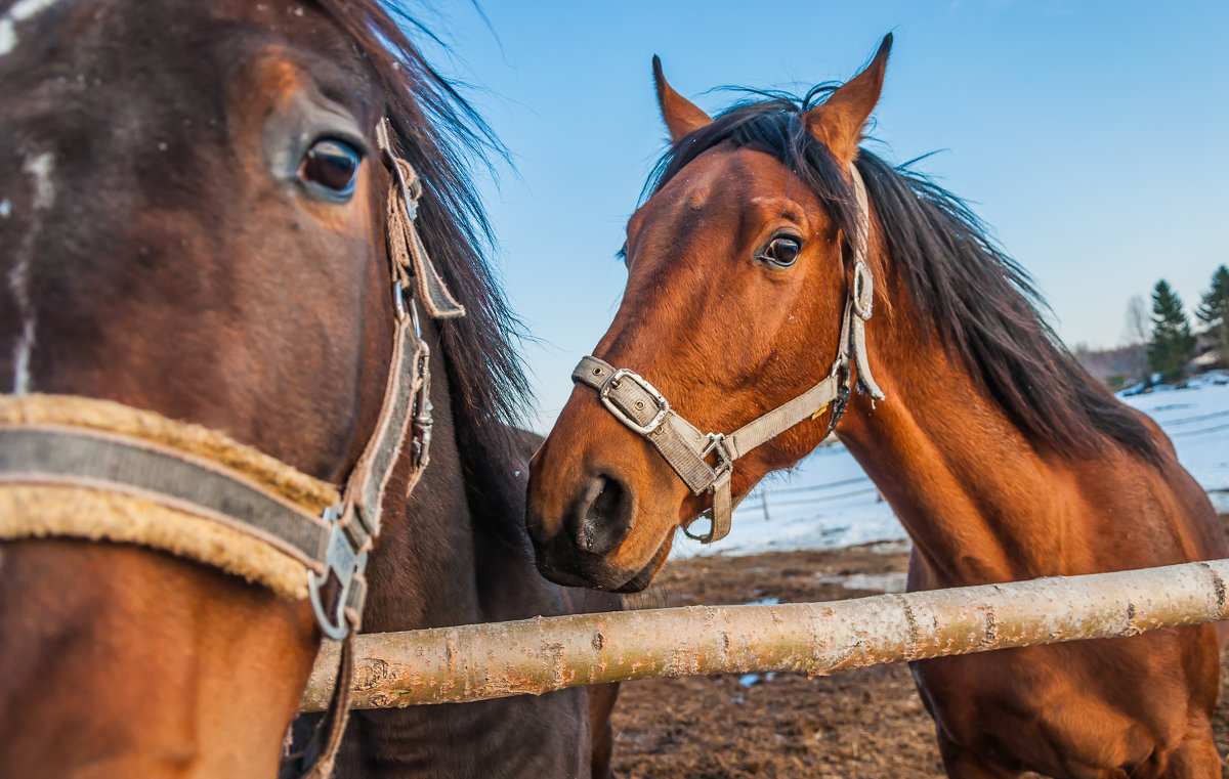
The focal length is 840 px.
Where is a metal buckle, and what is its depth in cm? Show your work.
Location: (339, 569)
Edges: (331, 638), (340, 508)
Size in the image = sqrt((340 - 331)**2 + (638 - 508)**2) = 130 px
Real size ~ 7.0 cm
Depth = focal length * real size / size in the image = 840 * 7.0 / 130 = 45.2 cm
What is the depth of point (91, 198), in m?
0.407
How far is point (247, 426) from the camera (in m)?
0.419
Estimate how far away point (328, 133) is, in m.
0.474
